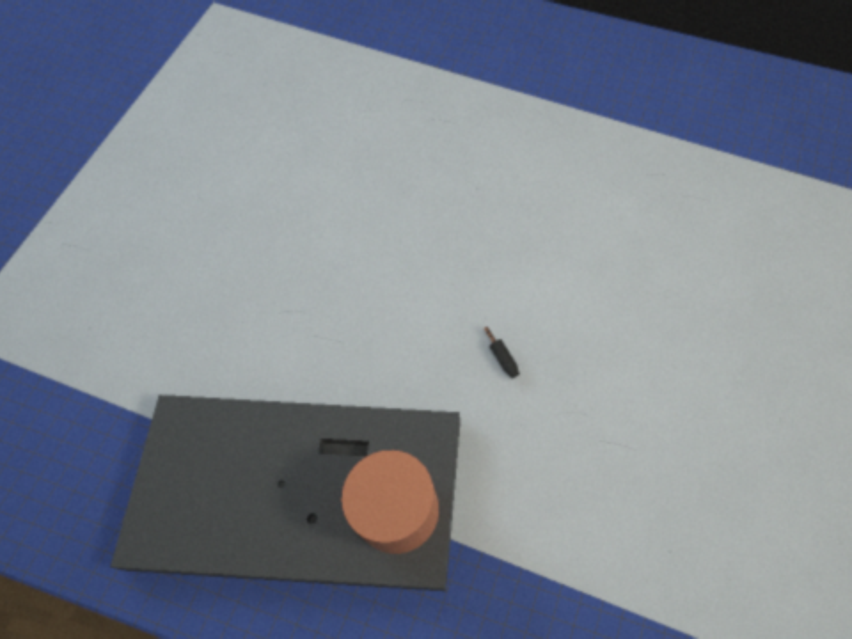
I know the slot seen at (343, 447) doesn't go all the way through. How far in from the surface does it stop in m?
0.011

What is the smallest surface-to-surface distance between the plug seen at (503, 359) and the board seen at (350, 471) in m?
0.043

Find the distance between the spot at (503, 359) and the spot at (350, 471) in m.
0.122

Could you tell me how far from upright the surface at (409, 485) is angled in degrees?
90

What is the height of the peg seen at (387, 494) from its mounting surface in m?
0.045

